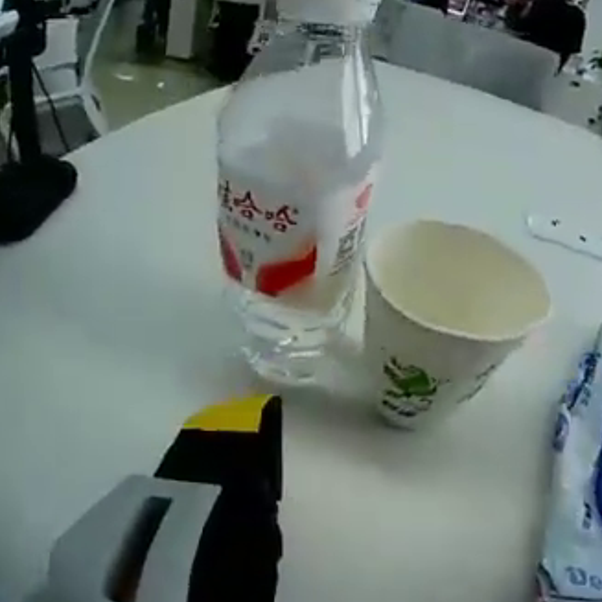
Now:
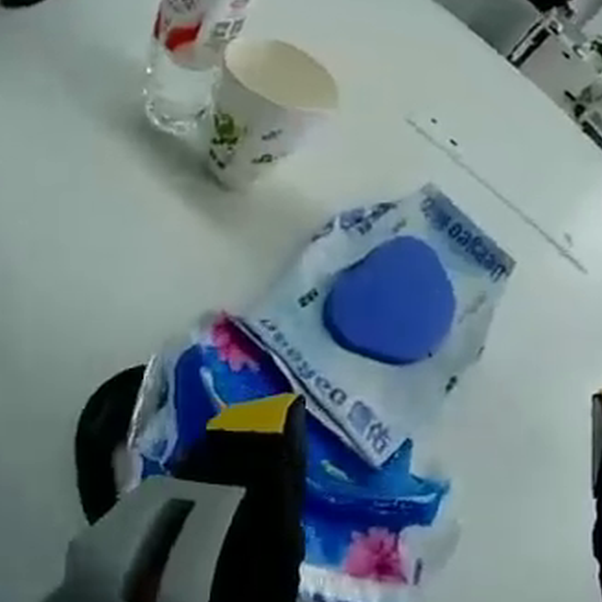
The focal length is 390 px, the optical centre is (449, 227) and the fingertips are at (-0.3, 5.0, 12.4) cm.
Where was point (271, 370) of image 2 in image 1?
out of view
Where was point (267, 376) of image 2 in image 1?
out of view
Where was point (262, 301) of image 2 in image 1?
[548, 550]
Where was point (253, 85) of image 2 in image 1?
[447, 325]
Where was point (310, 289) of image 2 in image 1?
[583, 507]
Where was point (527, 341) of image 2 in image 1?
out of view
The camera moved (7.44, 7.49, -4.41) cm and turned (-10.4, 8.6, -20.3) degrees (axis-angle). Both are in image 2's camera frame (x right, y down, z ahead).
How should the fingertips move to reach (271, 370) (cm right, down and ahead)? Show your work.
Match in image 1: out of view, so can't triangulate
Depth ≈ 15.3 cm
Right of the camera ≈ -8.0 cm
Down from the camera ≈ 6.4 cm
Offset = (right, down, depth) - fingertips = (-8.0, 6.4, 15.3) - (-0.3, 5.0, 12.4) = (-7.7, 1.4, 2.9) cm
Between the fingers? no
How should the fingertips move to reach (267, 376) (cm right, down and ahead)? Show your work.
Match in image 1: out of view, so can't triangulate
Depth ≈ 14.9 cm
Right of the camera ≈ -8.0 cm
Down from the camera ≈ 6.5 cm
Offset = (right, down, depth) - fingertips = (-8.0, 6.5, 14.9) - (-0.3, 5.0, 12.4) = (-7.7, 1.5, 2.5) cm
Between the fingers? no
